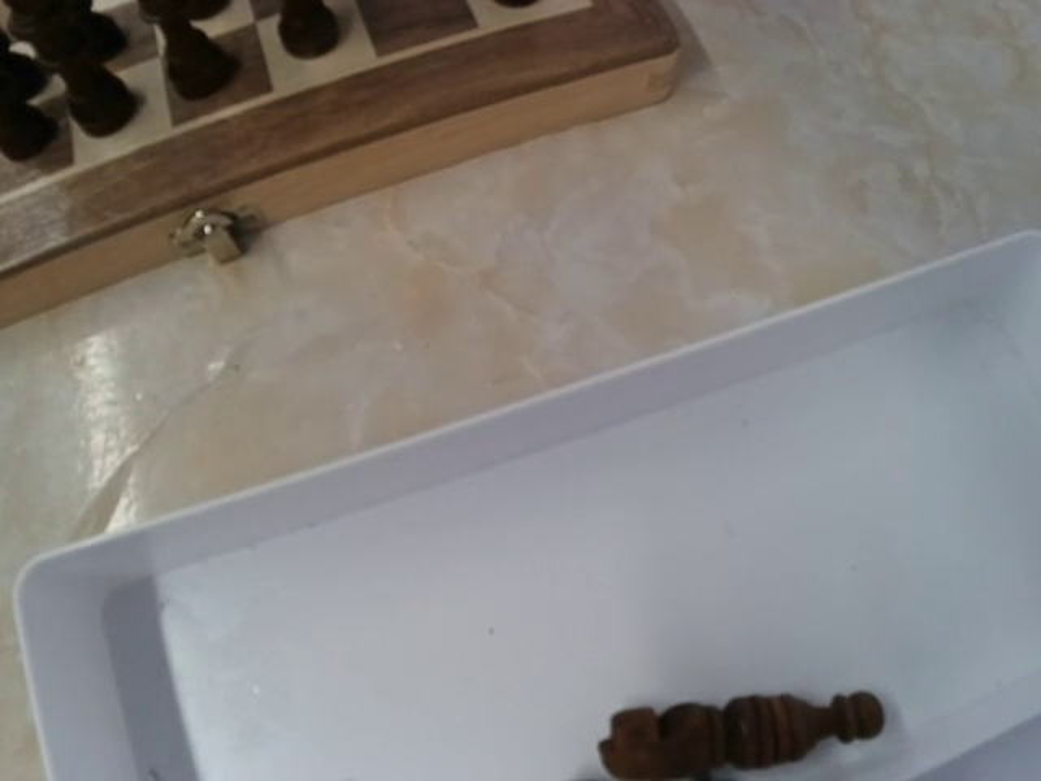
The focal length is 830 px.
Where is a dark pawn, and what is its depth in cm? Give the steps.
Location: (309, 31)
Edges: (278, 29), (339, 29)
Size in the image = 339 - 278 = 61 px
Actual size ~ 1.7 cm
Distance = focal length * actual size / size in the image = 830 * 1.7 / 61 = 23.1 cm
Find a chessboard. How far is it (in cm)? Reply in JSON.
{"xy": [428, 85], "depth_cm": 22.0}
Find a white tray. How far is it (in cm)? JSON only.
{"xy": [792, 503], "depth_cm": 20.2}
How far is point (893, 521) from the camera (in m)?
0.199
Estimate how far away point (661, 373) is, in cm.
19.4
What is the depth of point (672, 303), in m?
0.223
